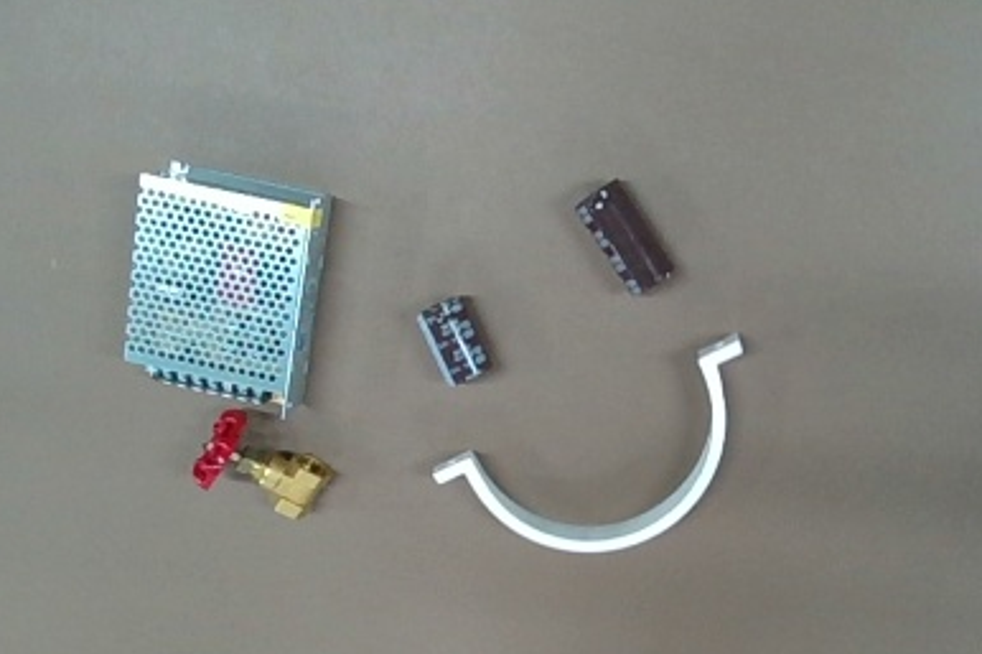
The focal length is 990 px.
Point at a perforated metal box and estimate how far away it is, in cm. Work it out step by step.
Pixel: (230, 245)
Edges: (131, 274), (315, 301)
Span in the image = sqrt((315 - 131)^2 + (301 - 274)^2) = 186 px
True span: about 10.6 cm
Distance = focal length * true span / span in the image = 990 * 10.6 / 186 = 56.4 cm
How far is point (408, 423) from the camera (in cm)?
61.3
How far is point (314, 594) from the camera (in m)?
0.65
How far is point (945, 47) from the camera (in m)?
0.54
